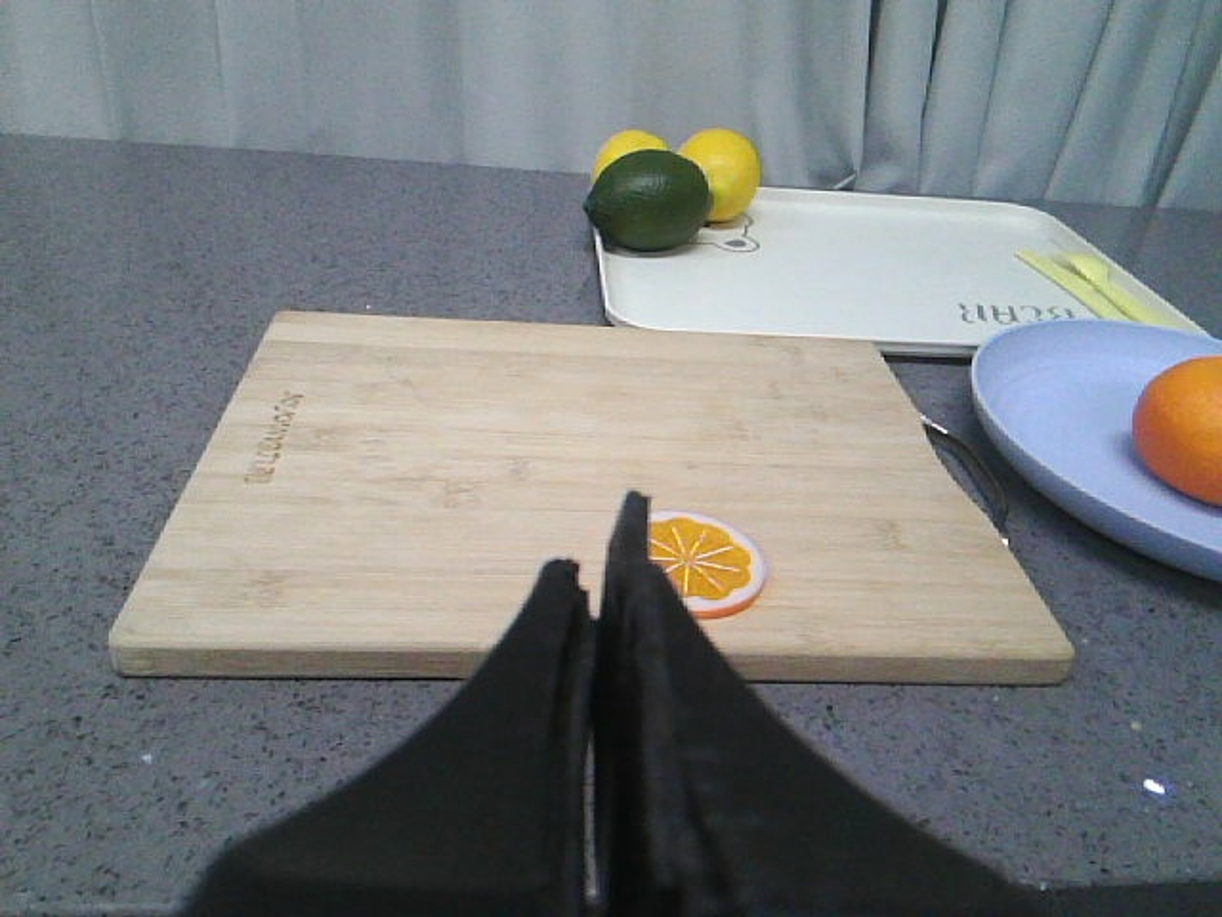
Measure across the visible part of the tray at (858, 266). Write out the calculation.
True span ~ 37.8 cm
Edges: (597, 256), (1151, 291)
Span in the image = sqrt((1151 - 597)**2 + (291 - 256)**2) = 555 px
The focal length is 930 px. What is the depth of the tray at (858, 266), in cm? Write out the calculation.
Distance from the camera = focal length * true span / span in the image = 930 * 37.8 / 555 = 63.3 cm
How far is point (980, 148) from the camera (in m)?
0.829
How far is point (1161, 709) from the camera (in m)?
0.336
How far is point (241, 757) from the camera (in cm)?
28.7
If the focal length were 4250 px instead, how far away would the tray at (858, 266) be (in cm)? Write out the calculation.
Distance from the camera = focal length * true span / span in the image = 4250 * 37.8 / 555 = 289.5 cm
